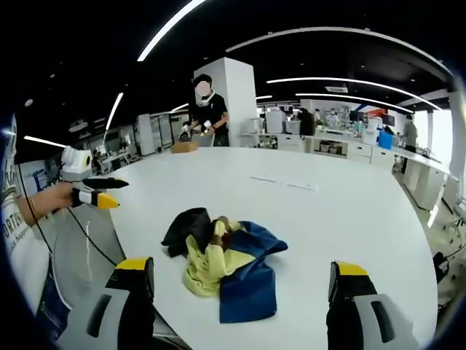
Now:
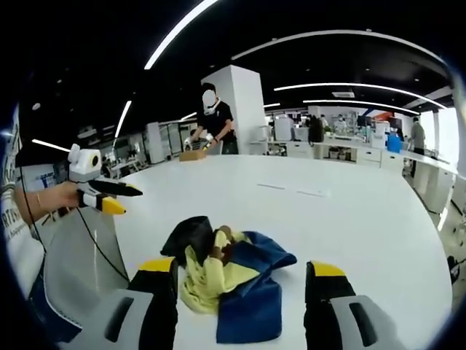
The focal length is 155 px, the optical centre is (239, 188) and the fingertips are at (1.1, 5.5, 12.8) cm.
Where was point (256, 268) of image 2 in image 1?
[252, 254]
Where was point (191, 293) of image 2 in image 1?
[194, 279]
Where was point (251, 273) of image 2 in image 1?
[248, 258]
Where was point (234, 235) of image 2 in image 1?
[231, 225]
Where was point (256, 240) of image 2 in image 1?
[251, 229]
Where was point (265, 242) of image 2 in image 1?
[259, 231]
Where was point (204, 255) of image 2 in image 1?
[204, 243]
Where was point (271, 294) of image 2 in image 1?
[265, 278]
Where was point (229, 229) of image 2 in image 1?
[227, 219]
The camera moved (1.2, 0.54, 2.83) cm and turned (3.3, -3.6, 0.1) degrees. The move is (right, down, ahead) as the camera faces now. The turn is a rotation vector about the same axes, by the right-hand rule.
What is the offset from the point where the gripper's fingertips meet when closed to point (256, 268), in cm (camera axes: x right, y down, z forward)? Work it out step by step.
Same point in image 1: (252, 254)
Lens distortion: small
With the camera's turn undone = (252, 254) rotated by (-3.3, 3.6, -0.1) degrees = (262, 265)
Parallax in x = 262 - 256 = 6 px, too small to triangulate
Depth by eye ≈ 20.4 cm
Right of the camera ≈ 2.6 cm
Down from the camera ≈ 11.7 cm
From the fingertips = (right, down, depth) - fingertips = (2.6, 11.7, 20.4) - (1.1, 5.5, 12.8) = (1.5, 6.2, 7.6) cm
If I closed now, would that point be between the fingertips? no
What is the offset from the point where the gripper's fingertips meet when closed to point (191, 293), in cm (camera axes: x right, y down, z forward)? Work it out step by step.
Same point in image 1: (194, 279)
Lens distortion: too large to triangulate
Depth by eye ≈ 19.8 cm
Right of the camera ≈ -7.7 cm
Down from the camera ≈ 16.7 cm
From the fingertips = (right, down, depth) - fingertips = (-7.7, 16.7, 19.8) - (1.1, 5.5, 12.8) = (-8.8, 11.2, 7.0) cm
If I closed now, would that point be between the fingertips? no
